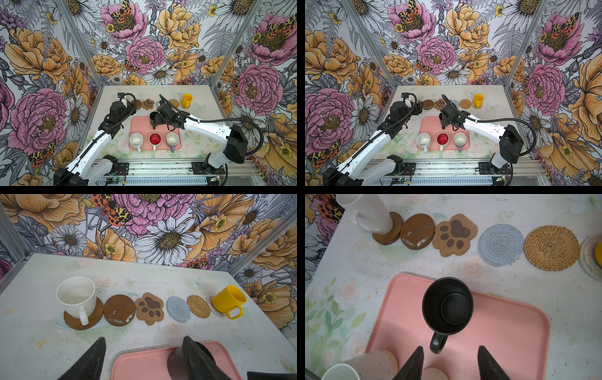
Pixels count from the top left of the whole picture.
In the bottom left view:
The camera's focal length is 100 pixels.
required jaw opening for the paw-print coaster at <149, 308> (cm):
12
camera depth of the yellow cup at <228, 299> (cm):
42
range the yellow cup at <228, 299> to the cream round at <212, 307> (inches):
3
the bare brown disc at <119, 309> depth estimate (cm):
36
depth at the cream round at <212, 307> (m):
0.48
